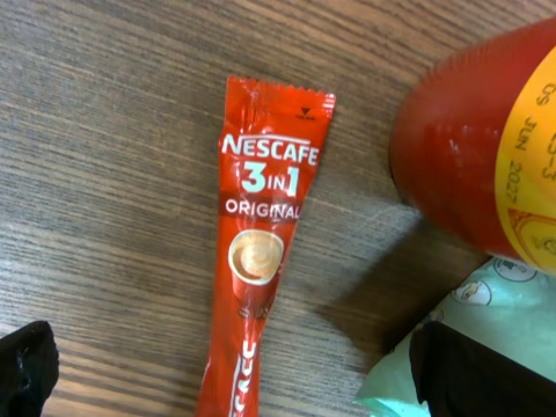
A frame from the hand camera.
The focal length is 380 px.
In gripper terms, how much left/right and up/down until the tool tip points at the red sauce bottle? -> That's 5.2 centimeters to the right and 5.6 centimeters up.
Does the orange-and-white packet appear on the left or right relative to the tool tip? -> Right, that's it.
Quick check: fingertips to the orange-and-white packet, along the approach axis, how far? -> Close to 3.6 centimeters.
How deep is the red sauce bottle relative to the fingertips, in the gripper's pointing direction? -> Close to 1.7 centimeters.
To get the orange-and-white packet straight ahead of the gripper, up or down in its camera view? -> Direction: up.
